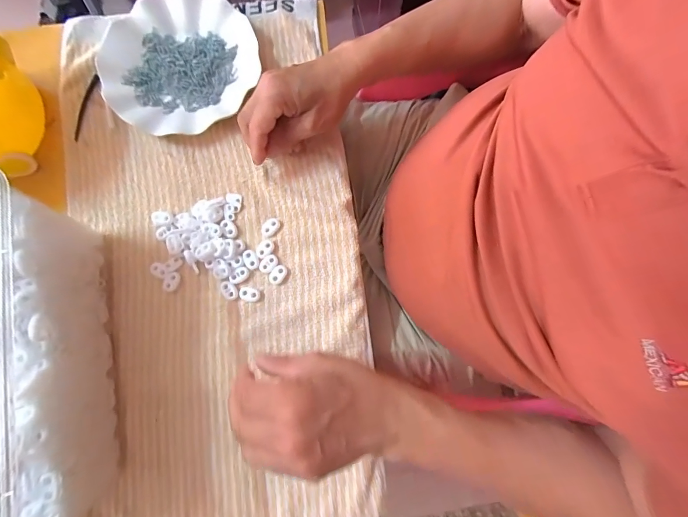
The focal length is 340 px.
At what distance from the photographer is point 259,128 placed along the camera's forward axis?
0.32 metres

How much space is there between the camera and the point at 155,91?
39.4cm

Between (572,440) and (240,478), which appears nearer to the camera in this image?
(572,440)

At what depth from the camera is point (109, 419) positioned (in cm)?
33.4

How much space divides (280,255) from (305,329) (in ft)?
0.28

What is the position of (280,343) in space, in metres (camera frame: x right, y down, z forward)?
(-0.069, 0.091, 0.364)

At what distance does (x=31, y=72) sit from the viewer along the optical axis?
0.43m

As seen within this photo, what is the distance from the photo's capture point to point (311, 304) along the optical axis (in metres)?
0.37

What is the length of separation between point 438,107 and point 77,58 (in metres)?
0.46

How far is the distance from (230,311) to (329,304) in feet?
0.36

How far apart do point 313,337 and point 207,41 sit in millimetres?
376

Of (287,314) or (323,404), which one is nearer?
(323,404)

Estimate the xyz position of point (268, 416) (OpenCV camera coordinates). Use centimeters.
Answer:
(-5.2, 10.9, 23.6)

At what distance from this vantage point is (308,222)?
14.89 inches

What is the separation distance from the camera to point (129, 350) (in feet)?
1.19

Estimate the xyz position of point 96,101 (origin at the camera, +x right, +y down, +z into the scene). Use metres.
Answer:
(-0.305, -0.193, 0.405)

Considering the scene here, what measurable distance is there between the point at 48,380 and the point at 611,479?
17.54 inches

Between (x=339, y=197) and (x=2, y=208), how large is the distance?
288 mm

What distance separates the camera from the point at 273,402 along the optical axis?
0.24 meters

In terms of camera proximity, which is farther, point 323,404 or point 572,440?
point 572,440

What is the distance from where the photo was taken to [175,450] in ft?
1.16

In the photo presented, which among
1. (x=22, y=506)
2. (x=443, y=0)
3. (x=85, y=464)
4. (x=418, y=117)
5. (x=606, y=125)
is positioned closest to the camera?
(x=606, y=125)

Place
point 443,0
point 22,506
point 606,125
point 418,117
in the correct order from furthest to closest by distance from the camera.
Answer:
1. point 418,117
2. point 443,0
3. point 22,506
4. point 606,125
